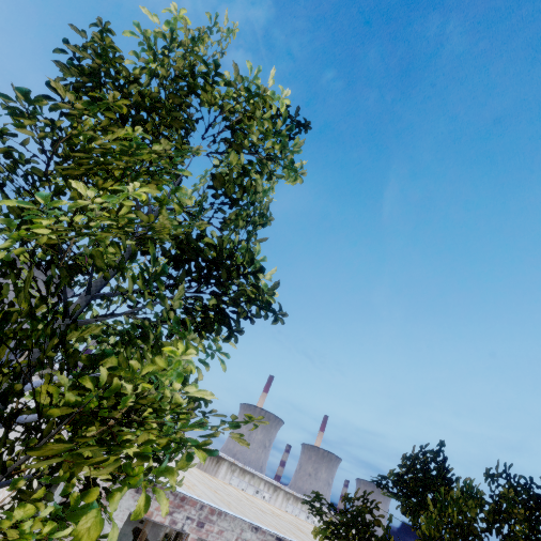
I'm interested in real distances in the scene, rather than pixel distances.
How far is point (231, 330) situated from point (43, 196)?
2622 millimetres

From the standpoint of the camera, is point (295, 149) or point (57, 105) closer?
point (57, 105)

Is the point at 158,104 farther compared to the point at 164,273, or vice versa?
the point at 158,104

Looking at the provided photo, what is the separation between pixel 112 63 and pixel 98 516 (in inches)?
197

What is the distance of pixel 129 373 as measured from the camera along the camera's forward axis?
9.41 feet

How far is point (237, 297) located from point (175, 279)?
105 centimetres

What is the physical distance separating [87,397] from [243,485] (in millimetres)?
56109

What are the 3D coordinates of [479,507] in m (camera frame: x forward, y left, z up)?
(6.85, -4.50, -5.10)

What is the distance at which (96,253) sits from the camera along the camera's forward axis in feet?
13.6

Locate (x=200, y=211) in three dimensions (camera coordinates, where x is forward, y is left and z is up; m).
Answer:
(4.55, 0.91, 0.75)

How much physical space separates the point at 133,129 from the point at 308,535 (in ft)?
48.2

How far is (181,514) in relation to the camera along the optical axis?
810 centimetres

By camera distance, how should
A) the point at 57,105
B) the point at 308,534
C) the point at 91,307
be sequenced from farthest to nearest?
1. the point at 308,534
2. the point at 91,307
3. the point at 57,105

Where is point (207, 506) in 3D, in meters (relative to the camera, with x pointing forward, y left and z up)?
(8.54, 1.64, -6.19)

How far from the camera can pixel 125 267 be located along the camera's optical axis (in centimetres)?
388

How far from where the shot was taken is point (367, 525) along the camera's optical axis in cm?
640

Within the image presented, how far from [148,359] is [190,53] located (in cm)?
432

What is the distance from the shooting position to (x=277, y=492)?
3442cm

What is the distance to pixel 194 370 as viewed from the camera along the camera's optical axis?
2.94 metres

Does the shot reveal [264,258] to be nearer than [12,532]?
No

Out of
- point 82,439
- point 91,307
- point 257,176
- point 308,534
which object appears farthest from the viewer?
point 308,534

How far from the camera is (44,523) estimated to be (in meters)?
2.99

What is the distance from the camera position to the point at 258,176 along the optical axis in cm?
642
